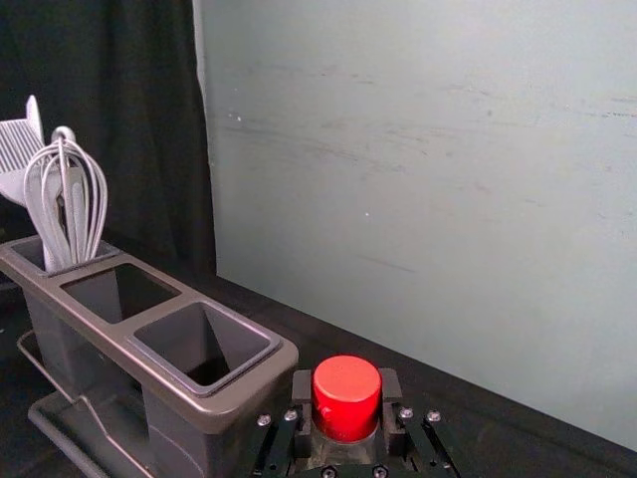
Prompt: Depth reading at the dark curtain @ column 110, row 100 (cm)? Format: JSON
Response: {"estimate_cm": 77.7}

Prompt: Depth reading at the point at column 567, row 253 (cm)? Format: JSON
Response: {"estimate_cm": 60.1}

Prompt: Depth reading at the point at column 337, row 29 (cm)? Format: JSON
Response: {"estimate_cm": 67.8}

